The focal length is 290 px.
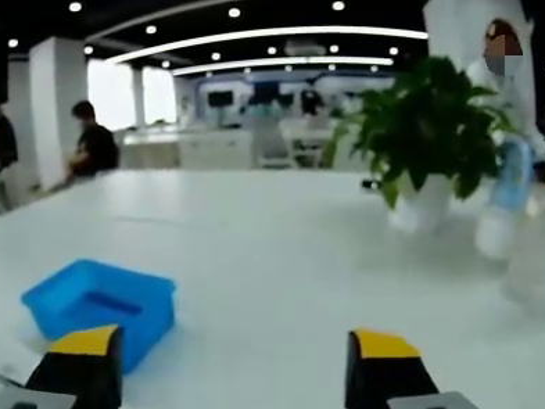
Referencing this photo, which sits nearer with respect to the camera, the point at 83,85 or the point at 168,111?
the point at 83,85

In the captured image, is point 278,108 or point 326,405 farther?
point 278,108

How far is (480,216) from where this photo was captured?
1.957 ft

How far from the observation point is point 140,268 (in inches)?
17.27

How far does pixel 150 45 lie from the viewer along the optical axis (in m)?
4.200

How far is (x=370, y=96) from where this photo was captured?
53.4 cm

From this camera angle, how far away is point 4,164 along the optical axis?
1552 mm

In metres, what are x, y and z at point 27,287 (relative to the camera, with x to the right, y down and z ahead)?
(-0.388, 0.145, 0.336)

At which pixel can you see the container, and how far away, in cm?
(97,307), 32.3 cm

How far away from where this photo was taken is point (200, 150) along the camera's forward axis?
2.774 metres

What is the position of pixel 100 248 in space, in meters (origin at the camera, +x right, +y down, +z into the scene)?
(-0.330, 0.091, 0.494)

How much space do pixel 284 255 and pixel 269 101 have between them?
4779 mm

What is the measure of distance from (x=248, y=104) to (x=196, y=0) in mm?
2152

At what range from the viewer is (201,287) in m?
0.397

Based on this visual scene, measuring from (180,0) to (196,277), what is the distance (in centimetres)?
386.9

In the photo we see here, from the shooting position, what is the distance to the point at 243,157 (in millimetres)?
2727

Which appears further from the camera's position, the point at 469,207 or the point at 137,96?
the point at 137,96

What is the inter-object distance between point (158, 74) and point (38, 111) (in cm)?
242.8
